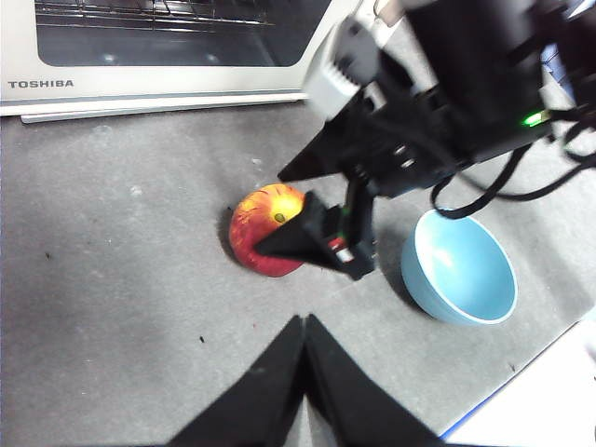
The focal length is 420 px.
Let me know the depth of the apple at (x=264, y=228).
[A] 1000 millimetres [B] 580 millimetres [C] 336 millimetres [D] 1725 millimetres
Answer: [C]
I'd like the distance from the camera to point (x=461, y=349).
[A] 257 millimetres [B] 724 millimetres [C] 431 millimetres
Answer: [C]
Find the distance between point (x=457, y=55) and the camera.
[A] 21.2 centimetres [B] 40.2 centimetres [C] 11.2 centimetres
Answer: [A]
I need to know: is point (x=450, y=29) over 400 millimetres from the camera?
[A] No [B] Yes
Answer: [A]
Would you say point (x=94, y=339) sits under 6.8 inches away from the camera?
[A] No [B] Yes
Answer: [A]
